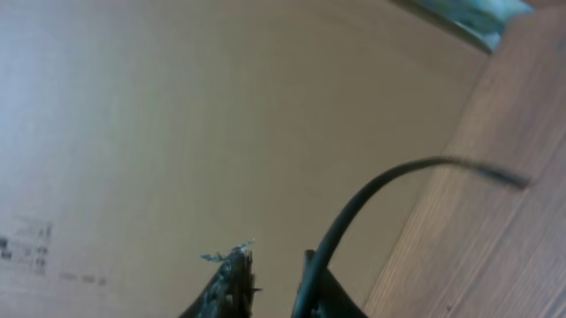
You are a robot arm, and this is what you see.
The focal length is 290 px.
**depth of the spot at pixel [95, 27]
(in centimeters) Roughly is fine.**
40 cm.

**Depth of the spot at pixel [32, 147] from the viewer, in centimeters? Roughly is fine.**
43 cm.

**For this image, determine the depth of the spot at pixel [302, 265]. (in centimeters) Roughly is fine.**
56 cm.

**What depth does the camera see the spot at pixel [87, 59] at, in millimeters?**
406 mm.

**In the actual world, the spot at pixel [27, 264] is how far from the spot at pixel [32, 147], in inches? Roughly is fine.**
8 in.

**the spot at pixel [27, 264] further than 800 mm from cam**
Nope.

